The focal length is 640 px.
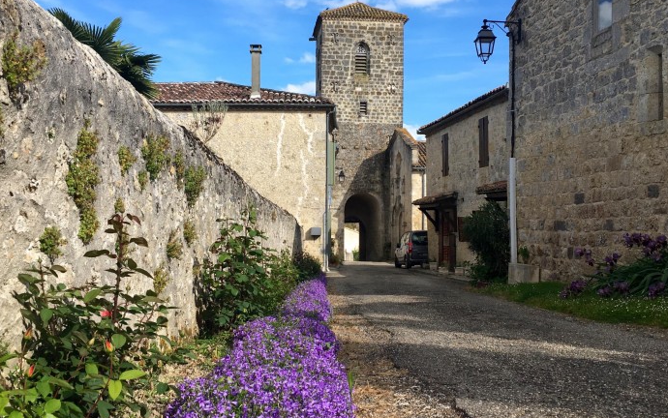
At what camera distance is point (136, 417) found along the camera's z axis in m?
3.00

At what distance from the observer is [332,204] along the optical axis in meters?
31.6

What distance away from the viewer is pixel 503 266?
1446 cm

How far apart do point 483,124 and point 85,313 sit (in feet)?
57.8

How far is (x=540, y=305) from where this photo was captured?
1026cm

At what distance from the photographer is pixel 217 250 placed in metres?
6.49

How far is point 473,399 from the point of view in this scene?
14.1ft

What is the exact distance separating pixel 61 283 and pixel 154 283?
1.80 metres

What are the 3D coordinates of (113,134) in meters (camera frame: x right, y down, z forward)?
(-1.35, -0.45, 3.86)

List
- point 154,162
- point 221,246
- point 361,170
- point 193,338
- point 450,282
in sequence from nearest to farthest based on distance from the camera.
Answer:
point 154,162, point 193,338, point 221,246, point 450,282, point 361,170

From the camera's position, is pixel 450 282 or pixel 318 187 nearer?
pixel 450 282

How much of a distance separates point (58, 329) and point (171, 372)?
1862 mm

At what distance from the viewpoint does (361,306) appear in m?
10.2

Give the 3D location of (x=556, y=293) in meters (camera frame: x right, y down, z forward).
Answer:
(3.76, 1.43, 10.85)

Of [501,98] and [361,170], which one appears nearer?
[501,98]

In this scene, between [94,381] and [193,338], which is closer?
[94,381]

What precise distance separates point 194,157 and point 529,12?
32.3ft

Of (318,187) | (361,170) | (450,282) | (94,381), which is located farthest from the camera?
(361,170)

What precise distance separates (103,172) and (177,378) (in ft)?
4.91

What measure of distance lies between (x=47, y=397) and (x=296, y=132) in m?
19.0

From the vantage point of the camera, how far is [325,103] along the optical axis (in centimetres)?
2083

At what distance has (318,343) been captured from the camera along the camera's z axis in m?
4.97

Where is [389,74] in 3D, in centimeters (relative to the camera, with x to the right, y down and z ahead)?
(298, -725, 3415)
